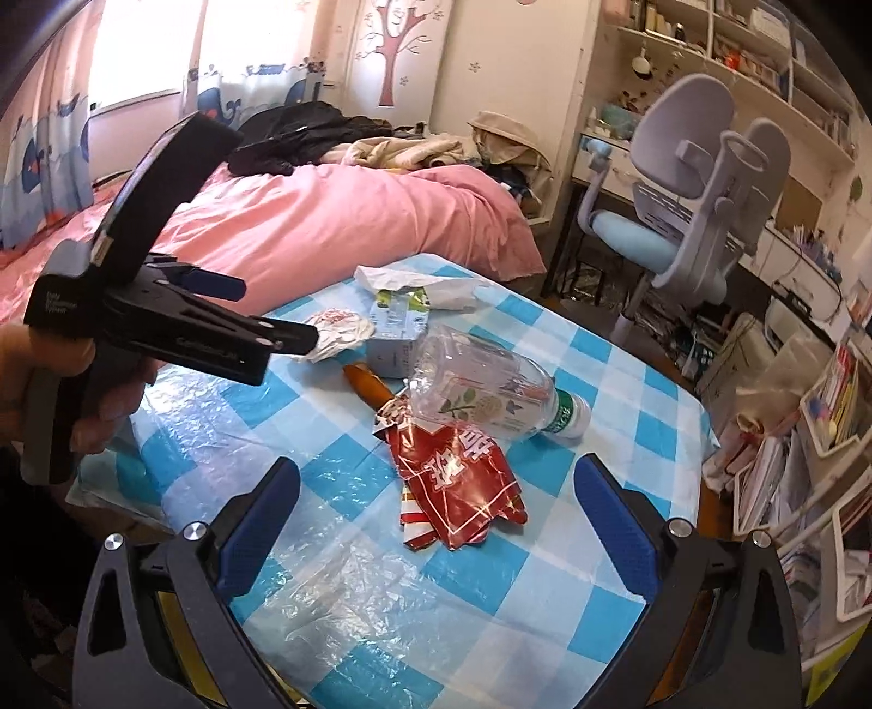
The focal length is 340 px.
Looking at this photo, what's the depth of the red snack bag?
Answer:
224 mm
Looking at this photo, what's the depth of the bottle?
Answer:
241 mm
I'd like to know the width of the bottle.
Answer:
64 mm
